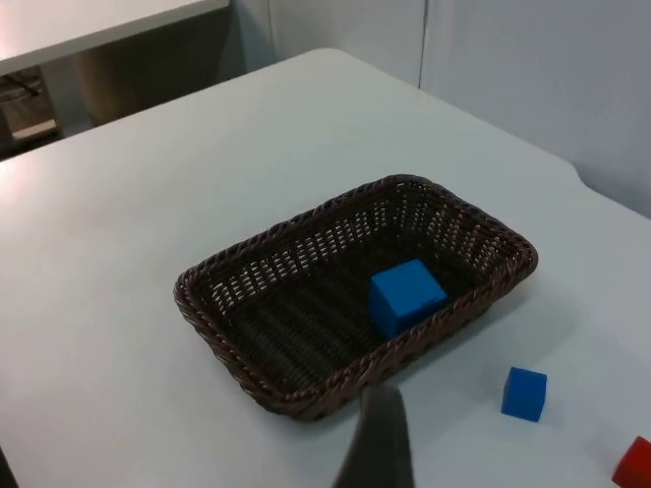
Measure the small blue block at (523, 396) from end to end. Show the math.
Physical span ≈ 3.9 cm
Edge pixels: (518, 417), (530, 371)
Span in the image = √((530 - 518)² + (417 - 371)²) = 48 px
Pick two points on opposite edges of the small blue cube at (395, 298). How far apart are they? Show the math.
Physical span ≈ 6.6 cm
Edge pixels: (371, 315), (431, 275)
Span in the image = √((431 - 371)² + (315 - 275)²) = 72 px
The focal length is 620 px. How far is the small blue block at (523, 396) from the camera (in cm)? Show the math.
Depth = focal length × physical span / span in the image = 620 × 3.9 / 48 = 50.4 cm
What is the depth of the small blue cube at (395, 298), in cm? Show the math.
Depth = focal length × physical span / span in the image = 620 × 6.6 / 72 = 56.8 cm
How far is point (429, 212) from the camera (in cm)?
64.4
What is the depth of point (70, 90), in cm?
125.8
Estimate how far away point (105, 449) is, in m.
0.50
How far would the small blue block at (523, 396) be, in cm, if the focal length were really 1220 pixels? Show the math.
Depth = focal length × physical span / span in the image = 1220 × 3.9 / 48 = 99.1 cm
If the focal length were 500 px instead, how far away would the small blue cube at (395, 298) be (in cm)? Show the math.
Depth = focal length × physical span / span in the image = 500 × 6.6 / 72 = 45.8 cm
